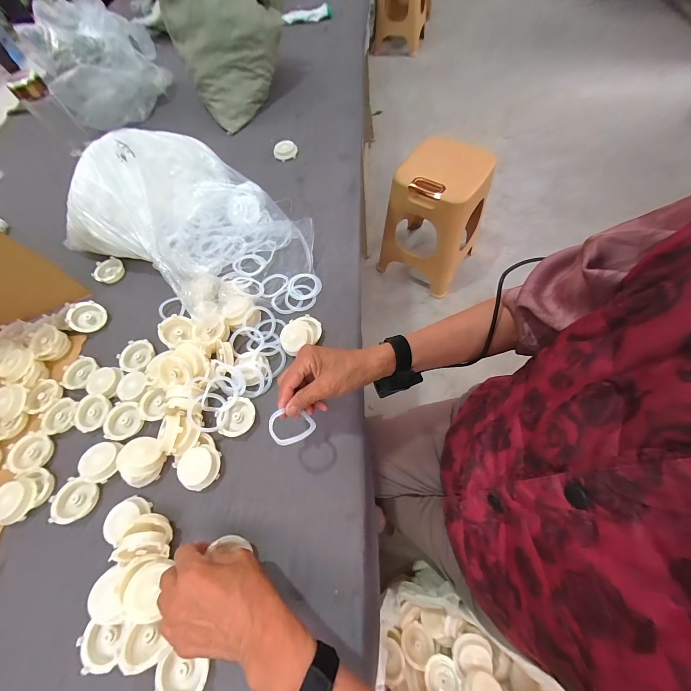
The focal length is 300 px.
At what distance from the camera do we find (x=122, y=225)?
53.0 cm

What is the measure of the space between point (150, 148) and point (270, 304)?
0.402 meters

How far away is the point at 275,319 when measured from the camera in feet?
1.739

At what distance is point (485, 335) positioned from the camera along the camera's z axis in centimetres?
38.4

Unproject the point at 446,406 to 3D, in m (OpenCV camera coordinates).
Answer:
(0.194, 0.116, 0.570)

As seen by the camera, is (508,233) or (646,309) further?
(508,233)

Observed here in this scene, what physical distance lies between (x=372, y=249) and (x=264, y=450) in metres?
1.456

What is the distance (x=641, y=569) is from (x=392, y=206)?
3.715ft

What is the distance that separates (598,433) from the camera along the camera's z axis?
20.4 cm

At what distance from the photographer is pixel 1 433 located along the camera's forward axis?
1.540 ft

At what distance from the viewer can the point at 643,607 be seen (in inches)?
6.32

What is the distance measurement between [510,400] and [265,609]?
30.1 cm

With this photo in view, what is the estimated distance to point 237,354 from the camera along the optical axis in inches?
19.09

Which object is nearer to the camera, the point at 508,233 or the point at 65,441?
the point at 65,441

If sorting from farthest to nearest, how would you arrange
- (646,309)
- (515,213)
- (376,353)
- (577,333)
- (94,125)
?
1. (515,213)
2. (94,125)
3. (376,353)
4. (577,333)
5. (646,309)

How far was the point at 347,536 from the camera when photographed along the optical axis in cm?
37.3

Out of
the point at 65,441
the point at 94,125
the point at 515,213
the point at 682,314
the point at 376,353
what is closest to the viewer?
the point at 682,314

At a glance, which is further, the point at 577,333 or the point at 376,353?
the point at 376,353

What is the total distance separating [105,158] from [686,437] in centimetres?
82.2

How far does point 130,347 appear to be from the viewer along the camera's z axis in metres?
0.517

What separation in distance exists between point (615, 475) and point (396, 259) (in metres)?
1.231

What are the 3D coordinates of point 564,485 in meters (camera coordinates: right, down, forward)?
(0.154, 0.098, 0.209)

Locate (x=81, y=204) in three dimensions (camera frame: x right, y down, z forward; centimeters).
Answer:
(-47.5, -25.4, 53.5)
